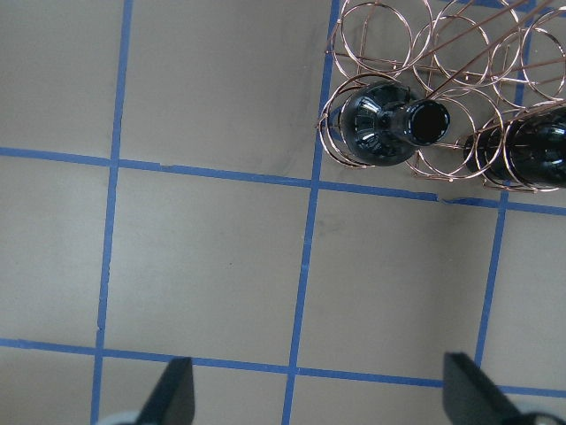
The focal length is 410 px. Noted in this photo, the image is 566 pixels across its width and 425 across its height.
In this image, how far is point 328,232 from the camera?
51.4 cm

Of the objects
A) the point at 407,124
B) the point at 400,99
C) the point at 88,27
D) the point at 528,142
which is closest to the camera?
the point at 407,124

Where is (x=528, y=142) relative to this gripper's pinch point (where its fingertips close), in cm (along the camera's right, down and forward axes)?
(20.9, -12.1, 21.3)

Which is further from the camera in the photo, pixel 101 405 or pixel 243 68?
pixel 101 405

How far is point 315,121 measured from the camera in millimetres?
500

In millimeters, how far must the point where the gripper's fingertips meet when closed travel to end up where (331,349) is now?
389

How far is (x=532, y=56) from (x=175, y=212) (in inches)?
18.83

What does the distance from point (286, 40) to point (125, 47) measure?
192 mm

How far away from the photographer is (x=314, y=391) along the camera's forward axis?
1.746 feet

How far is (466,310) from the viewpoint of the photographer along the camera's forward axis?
527 mm

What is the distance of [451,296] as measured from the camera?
525 millimetres

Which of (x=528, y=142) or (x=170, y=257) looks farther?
(x=170, y=257)

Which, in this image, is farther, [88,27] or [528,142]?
[88,27]

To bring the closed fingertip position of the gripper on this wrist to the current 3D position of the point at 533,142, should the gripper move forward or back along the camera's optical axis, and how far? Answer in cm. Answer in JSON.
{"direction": "forward", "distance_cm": 20.7}

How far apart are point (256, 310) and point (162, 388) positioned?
1.331 ft

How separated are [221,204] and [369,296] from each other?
219 millimetres

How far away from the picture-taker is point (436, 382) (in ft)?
1.75

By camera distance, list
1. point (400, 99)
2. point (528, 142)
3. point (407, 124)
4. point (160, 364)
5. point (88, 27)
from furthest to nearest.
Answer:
point (160, 364) > point (88, 27) > point (528, 142) > point (400, 99) > point (407, 124)

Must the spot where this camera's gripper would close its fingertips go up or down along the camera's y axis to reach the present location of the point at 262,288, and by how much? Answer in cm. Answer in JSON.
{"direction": "down", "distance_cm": 3.8}

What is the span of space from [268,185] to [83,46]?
10.77 inches

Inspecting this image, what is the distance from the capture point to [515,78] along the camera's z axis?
0.50 meters

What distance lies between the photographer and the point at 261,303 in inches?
20.47

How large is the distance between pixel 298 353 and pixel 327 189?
212 mm

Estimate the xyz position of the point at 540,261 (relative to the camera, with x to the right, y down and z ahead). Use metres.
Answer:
(0.327, 0.063, 0.524)

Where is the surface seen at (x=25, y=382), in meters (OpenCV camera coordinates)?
(-0.332, 0.218, 0.523)

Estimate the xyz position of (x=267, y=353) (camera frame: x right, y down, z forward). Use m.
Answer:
(-0.022, 0.180, 0.526)

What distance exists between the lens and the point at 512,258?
0.52 meters
